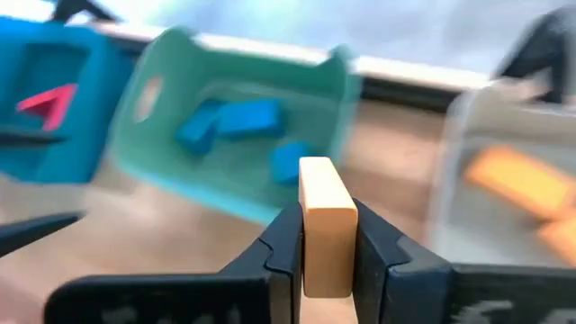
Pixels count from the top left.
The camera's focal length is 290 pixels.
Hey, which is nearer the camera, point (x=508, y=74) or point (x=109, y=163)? point (x=508, y=74)
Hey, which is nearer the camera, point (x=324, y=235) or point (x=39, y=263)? point (x=324, y=235)
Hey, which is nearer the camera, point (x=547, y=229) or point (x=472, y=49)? point (x=547, y=229)
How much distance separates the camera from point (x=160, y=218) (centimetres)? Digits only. 32.7
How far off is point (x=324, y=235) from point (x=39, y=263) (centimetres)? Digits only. 43.7
